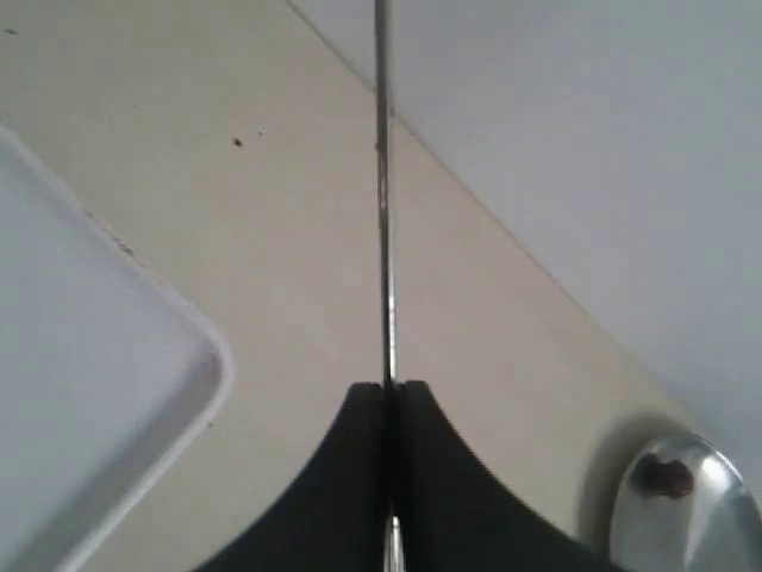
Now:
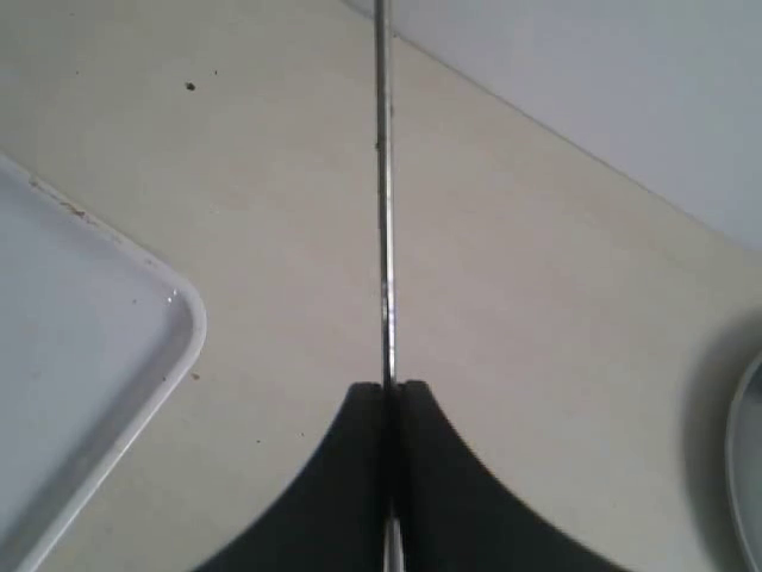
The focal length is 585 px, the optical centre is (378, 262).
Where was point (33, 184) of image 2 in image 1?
[87, 214]
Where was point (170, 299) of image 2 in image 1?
[201, 348]
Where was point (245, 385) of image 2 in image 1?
[256, 438]
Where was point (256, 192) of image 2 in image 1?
[282, 256]
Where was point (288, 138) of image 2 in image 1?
[313, 211]
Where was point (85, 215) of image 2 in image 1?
[133, 254]
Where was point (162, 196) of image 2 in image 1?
[200, 245]
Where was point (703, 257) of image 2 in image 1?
[604, 370]
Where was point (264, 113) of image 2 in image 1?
[295, 184]
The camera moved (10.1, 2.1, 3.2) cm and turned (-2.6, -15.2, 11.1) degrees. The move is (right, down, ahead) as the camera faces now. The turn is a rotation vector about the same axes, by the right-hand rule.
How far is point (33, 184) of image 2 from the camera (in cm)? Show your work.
Same point in image 1: (87, 214)
Lens distortion: small
Without the rotation = (87, 214) rotated by (2.6, 15.2, -11.1) degrees = (255, 231)
Parallax in x = 255 - 33 = 222 px
Pixels from centre = 255 - 378 = -123 px
Depth = (focal length × move right - pixels from centre × move ahead) / parallax = (585 × 10.1 - (-123) × 3.2) / 222 = (5908.5 - (-393.6)) / 222 = 6302.1 / 222 = 28.4 cm
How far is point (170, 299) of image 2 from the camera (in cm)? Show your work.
Same point in image 1: (201, 348)
Lens distortion: small
Without the rotation = (201, 348) rotated by (2.6, 15.2, -11.1) degrees = (377, 335)
Parallax in x = 377 - 170 = 207 px
Pixels from centre = 377 - 378 = -1 px
Depth = (focal length × move right - pixels from centre × move ahead) / parallax = (585 × 10.1 - (-1) × 3.2) / 207 = (5908.5 - (-3.2)) / 207 = 5911.7 / 207 = 28.6 cm
